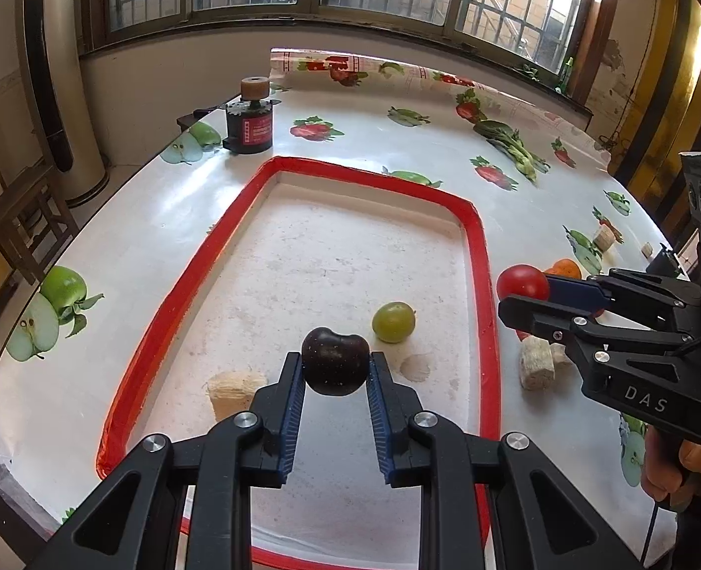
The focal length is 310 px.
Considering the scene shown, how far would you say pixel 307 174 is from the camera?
0.285 meters

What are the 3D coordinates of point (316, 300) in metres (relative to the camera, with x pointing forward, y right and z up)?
(0.213, -0.024, -0.011)

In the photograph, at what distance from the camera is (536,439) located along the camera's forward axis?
16.9cm

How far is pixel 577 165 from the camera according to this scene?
0.557 meters

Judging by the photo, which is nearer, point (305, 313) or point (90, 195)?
point (305, 313)

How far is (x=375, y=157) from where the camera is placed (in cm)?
36.1

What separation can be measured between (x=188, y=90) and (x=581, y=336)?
1714mm

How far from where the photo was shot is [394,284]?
23.2 centimetres

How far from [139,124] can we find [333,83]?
4.944 feet

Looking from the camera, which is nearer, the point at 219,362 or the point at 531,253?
the point at 219,362

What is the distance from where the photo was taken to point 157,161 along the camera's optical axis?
0.267 meters

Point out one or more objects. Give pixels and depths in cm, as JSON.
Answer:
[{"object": "red-rimmed tray", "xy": [479, 254], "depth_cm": 24.1}, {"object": "dark plum", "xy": [335, 361], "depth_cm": 11.1}, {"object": "pale cork-like block", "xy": [235, 386], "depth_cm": 13.6}, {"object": "green grape", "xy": [393, 322], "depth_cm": 18.8}]

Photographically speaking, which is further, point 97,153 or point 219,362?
point 97,153

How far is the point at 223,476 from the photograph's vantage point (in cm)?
5.3

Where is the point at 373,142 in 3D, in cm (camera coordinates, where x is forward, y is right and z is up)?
(38.9, 3.4, 19.5)

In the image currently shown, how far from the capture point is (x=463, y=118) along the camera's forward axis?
20.96 inches

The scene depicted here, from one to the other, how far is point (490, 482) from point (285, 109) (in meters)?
0.522

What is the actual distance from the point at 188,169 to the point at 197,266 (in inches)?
6.84
